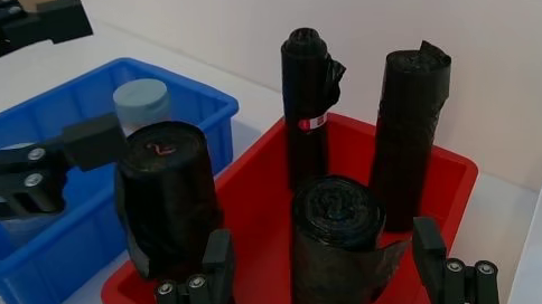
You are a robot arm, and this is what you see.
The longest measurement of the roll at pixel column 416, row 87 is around 6.5 inches.
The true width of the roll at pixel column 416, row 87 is 1.7 inches.
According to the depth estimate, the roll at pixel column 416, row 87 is 12.1 inches from the camera.
